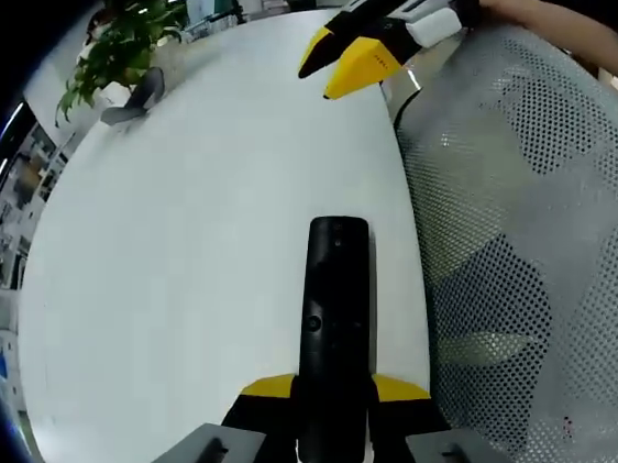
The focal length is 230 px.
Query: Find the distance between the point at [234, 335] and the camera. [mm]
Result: approx. 139mm
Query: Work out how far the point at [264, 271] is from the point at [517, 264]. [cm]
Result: approx. 16.5cm
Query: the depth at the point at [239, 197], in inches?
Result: approx. 7.6in
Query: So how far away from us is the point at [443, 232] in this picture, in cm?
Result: approx. 14.9cm
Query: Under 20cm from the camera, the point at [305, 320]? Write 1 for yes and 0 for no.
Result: 1
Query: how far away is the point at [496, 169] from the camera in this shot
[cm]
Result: approx. 11.4cm
